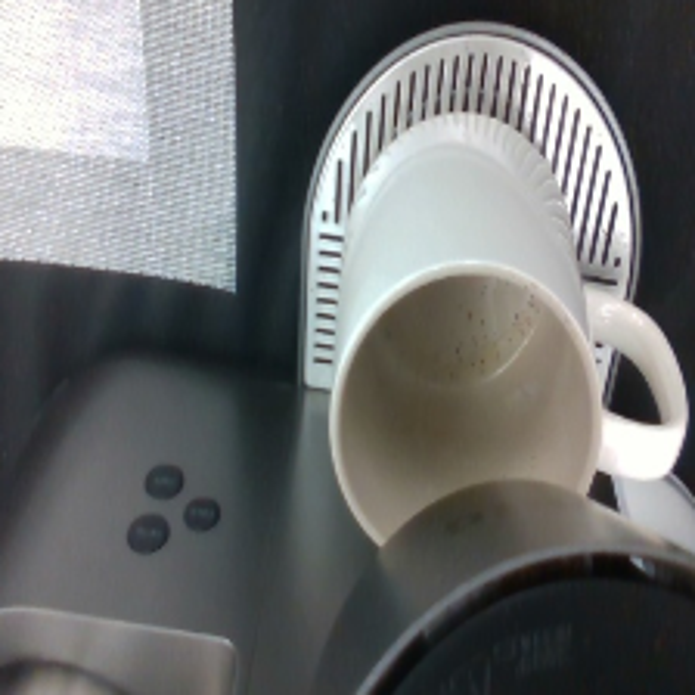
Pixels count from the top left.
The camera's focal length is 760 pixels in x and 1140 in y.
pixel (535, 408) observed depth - 322 mm.
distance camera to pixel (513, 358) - 347 mm.
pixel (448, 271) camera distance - 247 mm.
